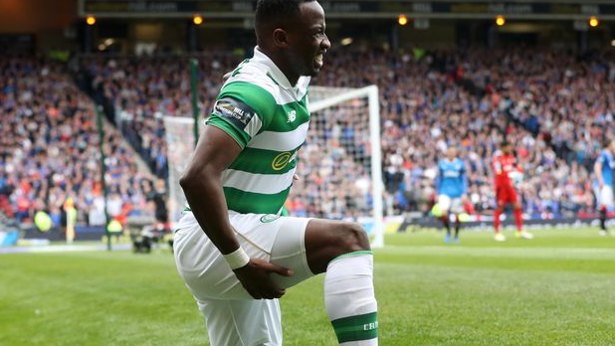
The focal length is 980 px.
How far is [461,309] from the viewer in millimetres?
8357

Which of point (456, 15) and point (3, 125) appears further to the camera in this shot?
point (456, 15)

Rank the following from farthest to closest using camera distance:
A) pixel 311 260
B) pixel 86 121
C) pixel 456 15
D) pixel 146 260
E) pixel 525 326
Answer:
pixel 456 15 > pixel 86 121 > pixel 146 260 > pixel 525 326 > pixel 311 260

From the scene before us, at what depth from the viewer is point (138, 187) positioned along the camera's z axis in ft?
110

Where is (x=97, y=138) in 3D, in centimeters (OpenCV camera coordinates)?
(-798, -130, 3727)

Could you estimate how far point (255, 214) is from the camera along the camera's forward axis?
3934mm

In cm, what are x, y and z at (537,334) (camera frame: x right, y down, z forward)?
(159, 111, 676)

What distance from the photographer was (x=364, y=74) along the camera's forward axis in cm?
4439

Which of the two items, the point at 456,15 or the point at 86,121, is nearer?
the point at 86,121

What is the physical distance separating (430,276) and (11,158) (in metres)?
26.2

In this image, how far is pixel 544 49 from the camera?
1962 inches

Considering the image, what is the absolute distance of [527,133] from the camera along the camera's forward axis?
1637 inches

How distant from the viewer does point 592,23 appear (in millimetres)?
47599

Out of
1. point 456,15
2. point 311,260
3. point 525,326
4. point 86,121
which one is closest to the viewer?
point 311,260

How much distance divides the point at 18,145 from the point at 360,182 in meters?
18.2

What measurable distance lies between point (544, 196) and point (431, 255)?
2013 centimetres

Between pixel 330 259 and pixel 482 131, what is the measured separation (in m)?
38.4

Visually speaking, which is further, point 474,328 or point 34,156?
point 34,156

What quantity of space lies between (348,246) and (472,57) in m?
45.2

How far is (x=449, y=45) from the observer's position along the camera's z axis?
51817 mm

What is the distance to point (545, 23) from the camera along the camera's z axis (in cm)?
5200

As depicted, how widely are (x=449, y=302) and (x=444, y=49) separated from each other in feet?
135

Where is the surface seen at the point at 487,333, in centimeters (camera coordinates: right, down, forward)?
(127, 114, 695)
